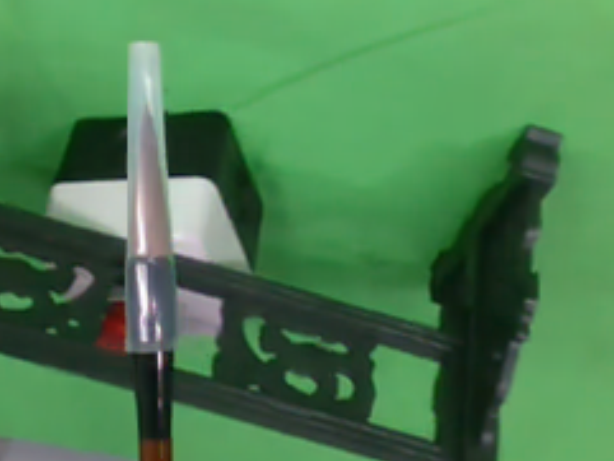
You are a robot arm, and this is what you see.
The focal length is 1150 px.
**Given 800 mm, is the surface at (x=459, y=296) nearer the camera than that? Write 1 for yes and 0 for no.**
1

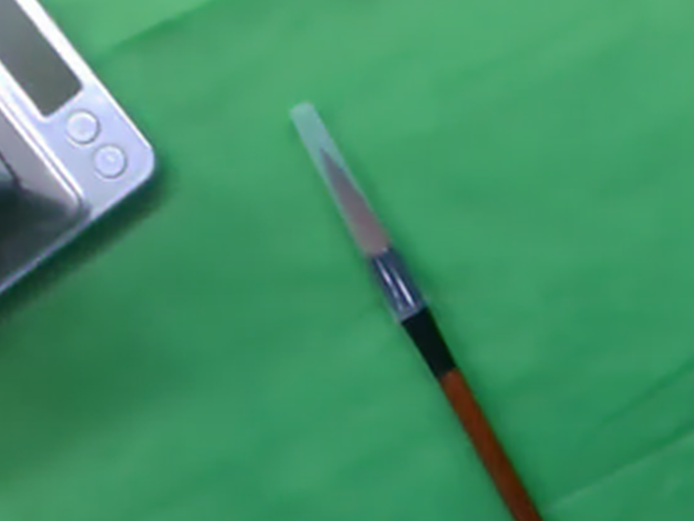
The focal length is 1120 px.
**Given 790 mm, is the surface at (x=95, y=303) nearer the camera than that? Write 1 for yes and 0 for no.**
1

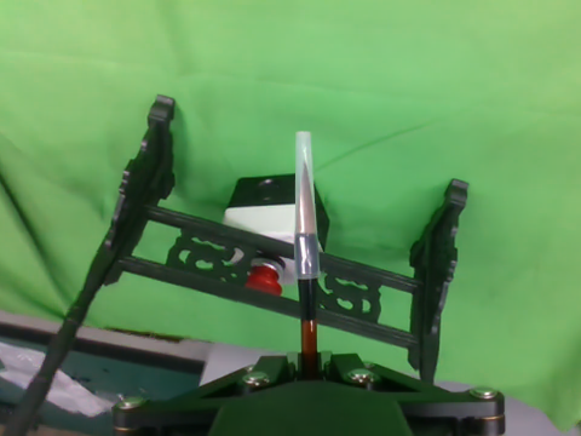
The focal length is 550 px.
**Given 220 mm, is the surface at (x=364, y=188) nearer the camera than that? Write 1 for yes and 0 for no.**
0

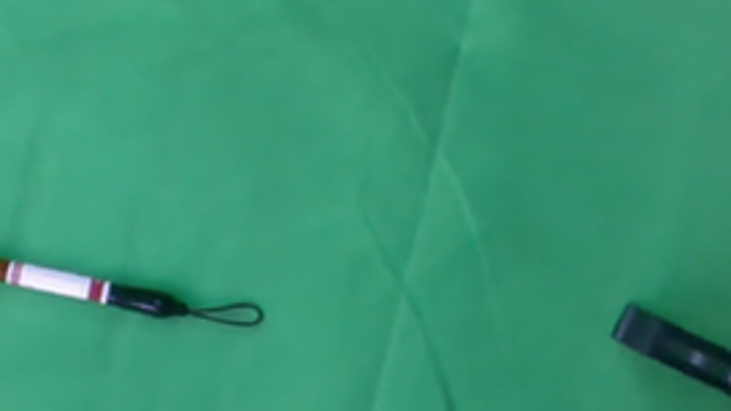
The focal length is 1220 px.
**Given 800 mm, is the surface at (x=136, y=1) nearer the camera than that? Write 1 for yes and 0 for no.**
1

